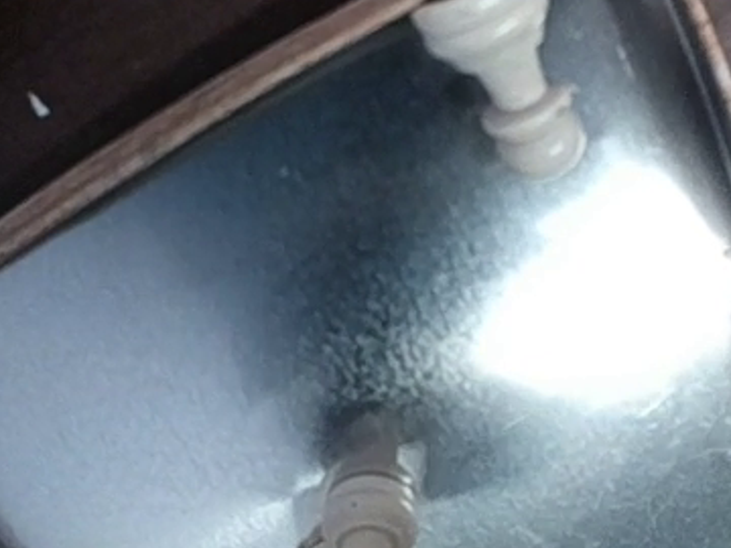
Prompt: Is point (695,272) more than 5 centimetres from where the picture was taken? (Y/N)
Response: Y.

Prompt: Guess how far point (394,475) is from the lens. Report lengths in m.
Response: 0.107 metres.

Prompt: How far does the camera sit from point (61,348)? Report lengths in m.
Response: 0.105 metres.

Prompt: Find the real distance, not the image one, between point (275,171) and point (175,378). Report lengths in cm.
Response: 3.8 centimetres.

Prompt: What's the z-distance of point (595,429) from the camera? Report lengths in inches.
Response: 4.1 inches.

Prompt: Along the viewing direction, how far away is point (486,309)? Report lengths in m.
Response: 0.099 metres.

